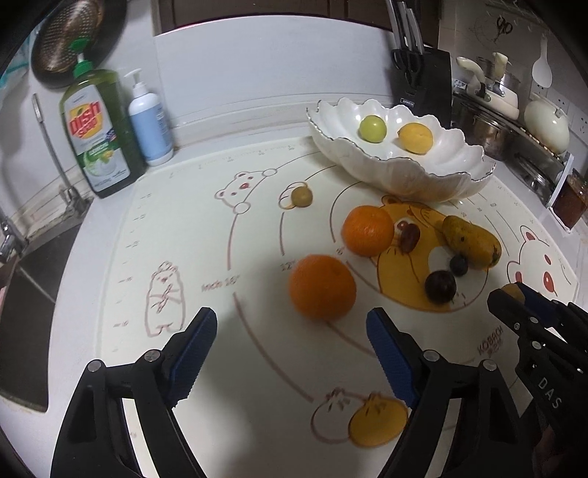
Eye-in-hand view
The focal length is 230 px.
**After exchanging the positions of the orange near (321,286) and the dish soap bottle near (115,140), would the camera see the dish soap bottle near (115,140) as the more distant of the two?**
No.

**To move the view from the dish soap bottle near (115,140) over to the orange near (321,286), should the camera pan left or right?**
Right.

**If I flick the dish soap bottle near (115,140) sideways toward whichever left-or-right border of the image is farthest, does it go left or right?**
Right.

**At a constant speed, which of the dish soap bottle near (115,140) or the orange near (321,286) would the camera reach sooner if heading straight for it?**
The orange.

